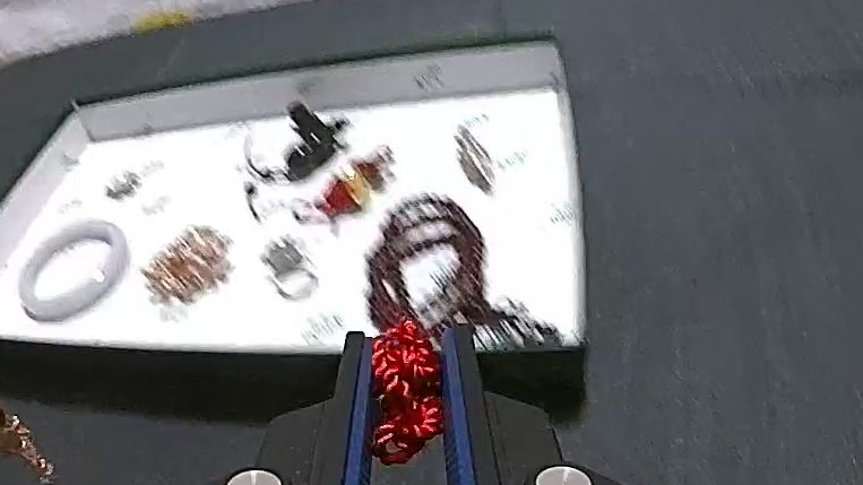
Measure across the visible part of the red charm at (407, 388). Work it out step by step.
Physical span ≈ 2.5 cm
Opposite edges: (407, 320), (407, 460)
Span in pixels = 460 − 320 = 140 px
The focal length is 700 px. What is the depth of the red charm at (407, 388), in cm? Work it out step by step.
Depth = focal length × physical span ÷ span in pixels = 700 × 2.5 ÷ 140 = 12.5 cm
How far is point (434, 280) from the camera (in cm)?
29.3
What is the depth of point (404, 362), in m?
0.12
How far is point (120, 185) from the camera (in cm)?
40.5
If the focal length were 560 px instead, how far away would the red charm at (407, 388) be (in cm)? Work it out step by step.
Depth = focal length × physical span ÷ span in pixels = 560 × 2.5 ÷ 140 = 10.0 cm
